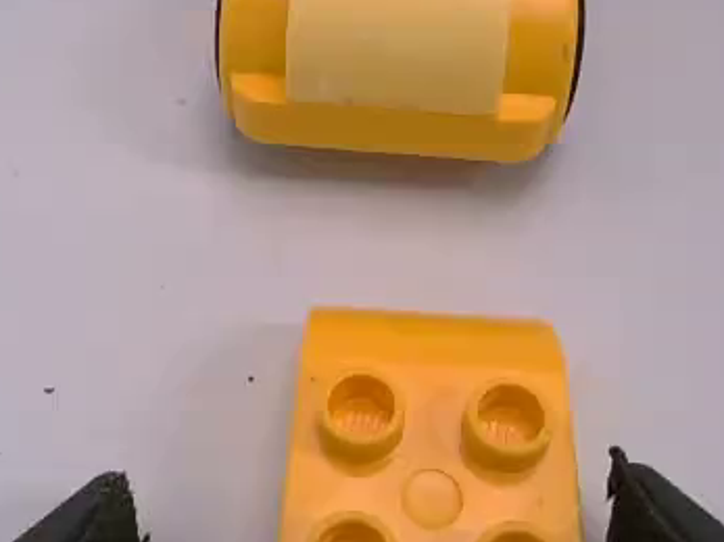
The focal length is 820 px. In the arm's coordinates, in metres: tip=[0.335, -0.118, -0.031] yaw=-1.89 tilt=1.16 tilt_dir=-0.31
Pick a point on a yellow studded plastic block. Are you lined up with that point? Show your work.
Yellow studded plastic block: pixel (432, 499)
Where the gripper would land if it went straight down: (374, 513)
Error right in the image ≈ 0.006 m
Error up in the image ≈ -0.003 m
Image right, in the arm's axes = (cos(yaw), sin(yaw)) = (cos(-1.89), sin(-1.89)) = (-0.314, -0.949)
Image up, in the arm's axes = (-sin(yaw), cos(yaw)) = (0.949, -0.314)
Move = error right × image right + error up × image up = 0.006 × (-0.314, -0.949) + (-0.003) × (0.949, -0.314) = (-0.005, -0.005) m
Goal = tip + move = (0.335, -0.118) + (-0.005, -0.005) = (0.330, -0.123) m
Distance to move = √((-0.005)² + (-0.005)²) = 0.007 m
Lined up (within 0.02 m)? 0.007 < 0.02, so yes
